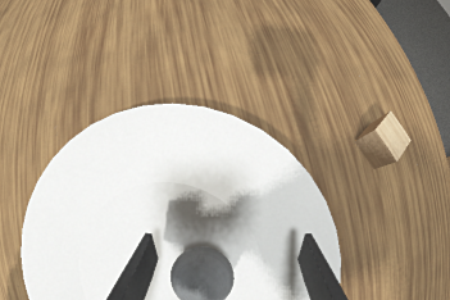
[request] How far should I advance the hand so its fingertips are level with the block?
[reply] Around 4.7 centimeters
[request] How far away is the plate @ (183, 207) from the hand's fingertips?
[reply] Around 4.7 centimeters
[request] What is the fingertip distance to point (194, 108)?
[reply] Around 9.6 centimeters
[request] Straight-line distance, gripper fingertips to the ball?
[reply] Around 2.5 centimeters
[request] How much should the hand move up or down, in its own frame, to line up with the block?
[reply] 5.7 centimeters up
